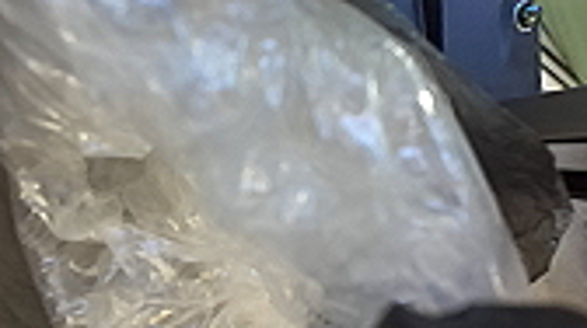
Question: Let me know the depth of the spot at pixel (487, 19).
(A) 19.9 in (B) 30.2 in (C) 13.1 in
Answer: (A) 19.9 in

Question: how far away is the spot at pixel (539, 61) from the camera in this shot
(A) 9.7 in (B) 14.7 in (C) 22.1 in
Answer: (C) 22.1 in

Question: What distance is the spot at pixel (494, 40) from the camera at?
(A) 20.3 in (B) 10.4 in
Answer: (A) 20.3 in

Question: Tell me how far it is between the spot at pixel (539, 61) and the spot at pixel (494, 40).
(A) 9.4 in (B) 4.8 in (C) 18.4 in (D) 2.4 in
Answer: (B) 4.8 in

